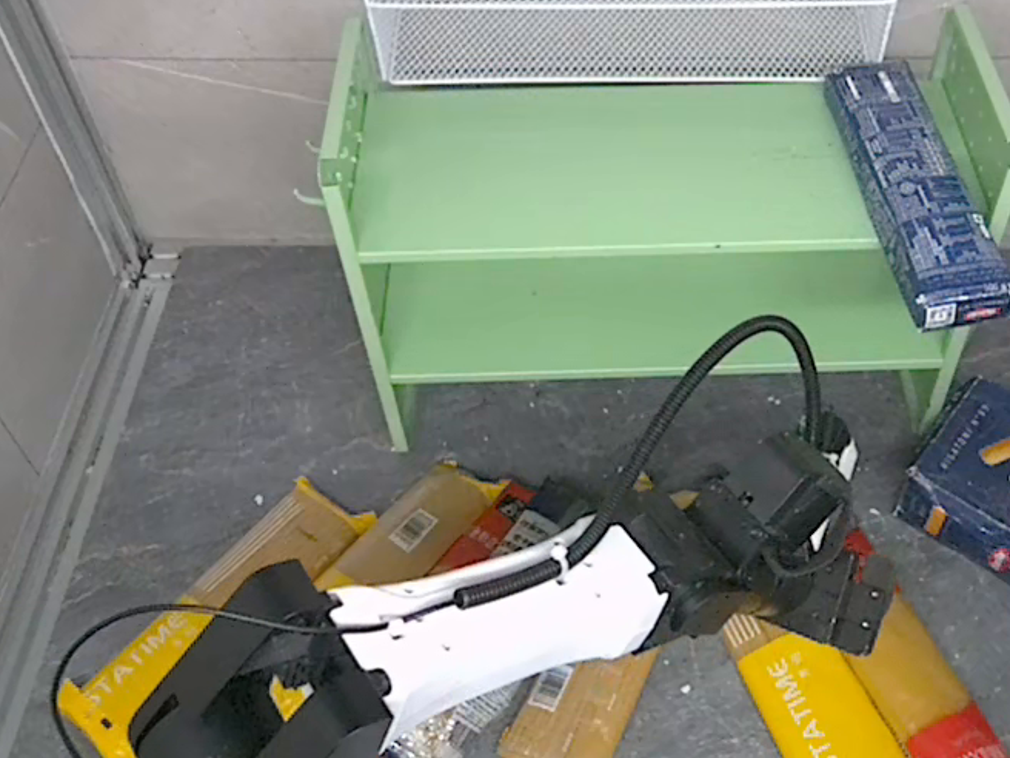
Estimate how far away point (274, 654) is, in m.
0.523
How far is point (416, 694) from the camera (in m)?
0.490
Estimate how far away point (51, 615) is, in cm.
96.7
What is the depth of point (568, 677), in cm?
88.9
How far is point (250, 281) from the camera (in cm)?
119.9
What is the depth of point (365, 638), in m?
0.488
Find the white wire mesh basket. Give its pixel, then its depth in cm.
(444, 0), 101.9 cm
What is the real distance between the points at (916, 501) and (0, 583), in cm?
83.4
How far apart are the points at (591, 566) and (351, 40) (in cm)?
49.8
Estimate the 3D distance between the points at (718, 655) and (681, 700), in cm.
5.0
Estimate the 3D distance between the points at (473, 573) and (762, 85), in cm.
56.3
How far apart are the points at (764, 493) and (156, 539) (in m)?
0.615
